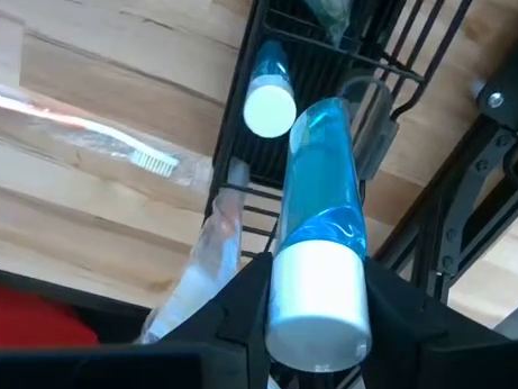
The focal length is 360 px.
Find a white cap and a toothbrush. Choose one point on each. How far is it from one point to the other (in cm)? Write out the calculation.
White cap: pixel (319, 327), depth ≈ 7.3 cm
Toothbrush: pixel (150, 159), depth ≈ 27.0 cm
Difference in the image plane ≈ 11.8 cm
Depth difference = 27.0 − 7.3 = 19.7 cm
Distance = √(difference in the image plane² + depth difference²) = √(11.8² + 19.7²) = 23.0 cm
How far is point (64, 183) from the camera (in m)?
0.279
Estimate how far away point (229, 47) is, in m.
0.228
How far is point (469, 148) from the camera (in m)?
0.262
